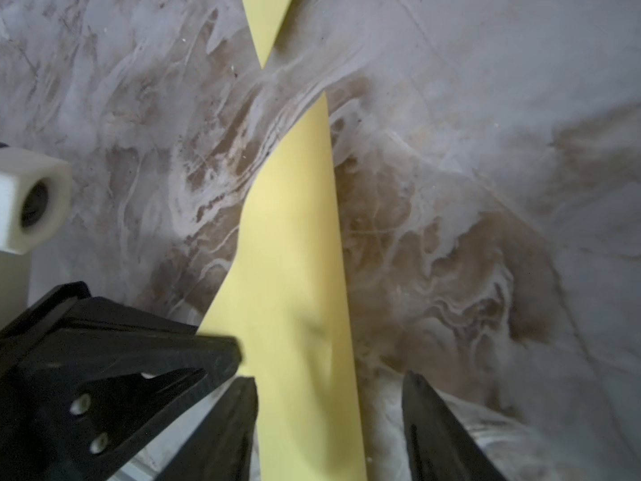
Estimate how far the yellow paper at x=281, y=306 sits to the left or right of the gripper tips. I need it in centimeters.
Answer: left by 2.2 centimeters
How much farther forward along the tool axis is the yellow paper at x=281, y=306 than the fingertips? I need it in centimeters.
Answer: 3.8 centimeters
